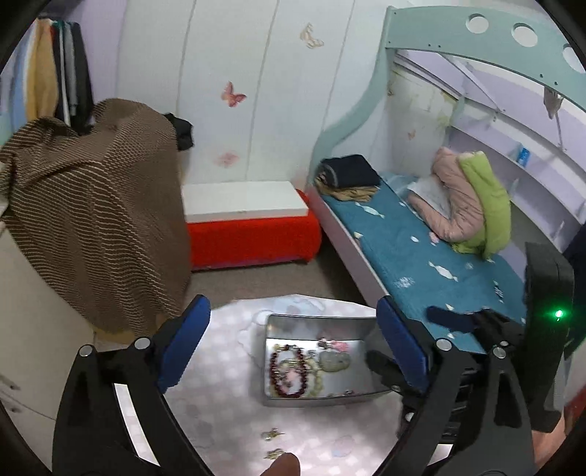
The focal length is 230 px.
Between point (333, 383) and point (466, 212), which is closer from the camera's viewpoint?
point (333, 383)

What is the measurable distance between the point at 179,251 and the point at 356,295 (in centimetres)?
95.3

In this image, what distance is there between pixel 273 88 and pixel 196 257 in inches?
36.81

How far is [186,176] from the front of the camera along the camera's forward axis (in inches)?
43.65

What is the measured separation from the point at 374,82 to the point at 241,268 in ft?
4.379

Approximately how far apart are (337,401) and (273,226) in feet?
3.046

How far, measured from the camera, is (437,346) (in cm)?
6.6

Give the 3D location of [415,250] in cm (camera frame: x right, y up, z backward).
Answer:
(57.2, -7.3, -94.6)

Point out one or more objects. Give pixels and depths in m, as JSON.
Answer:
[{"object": "tin", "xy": [311, 322], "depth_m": 0.239}]

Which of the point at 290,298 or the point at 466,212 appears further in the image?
the point at 466,212

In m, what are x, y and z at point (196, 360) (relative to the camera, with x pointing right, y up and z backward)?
(-0.119, -0.153, -0.225)

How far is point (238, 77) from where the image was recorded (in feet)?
2.844

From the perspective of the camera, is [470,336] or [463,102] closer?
[470,336]

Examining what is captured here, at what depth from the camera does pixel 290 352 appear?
255mm

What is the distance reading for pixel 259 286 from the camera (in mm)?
1167

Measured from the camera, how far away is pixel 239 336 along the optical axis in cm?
26.4

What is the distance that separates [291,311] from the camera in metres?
0.310

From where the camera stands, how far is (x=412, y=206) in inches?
49.30
